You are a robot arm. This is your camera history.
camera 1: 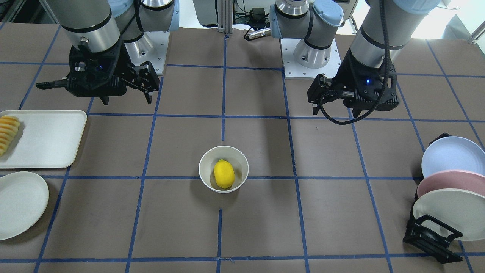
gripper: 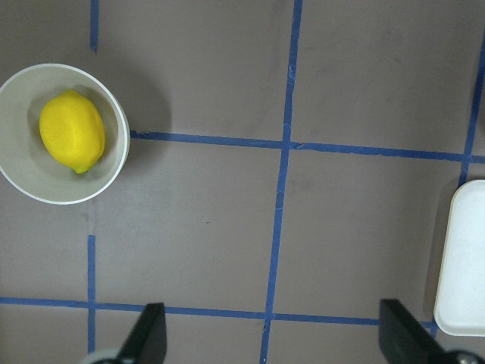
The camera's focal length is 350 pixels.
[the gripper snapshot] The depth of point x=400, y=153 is 45.7 cm.
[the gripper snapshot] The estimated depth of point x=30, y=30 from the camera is 42.8 cm.
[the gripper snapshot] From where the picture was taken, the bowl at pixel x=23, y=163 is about 40.9 cm away.
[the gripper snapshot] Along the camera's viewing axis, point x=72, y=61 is 43.6 cm out.
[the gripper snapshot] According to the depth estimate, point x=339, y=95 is 44.4 cm from the camera.
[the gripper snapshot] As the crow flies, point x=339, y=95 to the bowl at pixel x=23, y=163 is 38.9 cm.
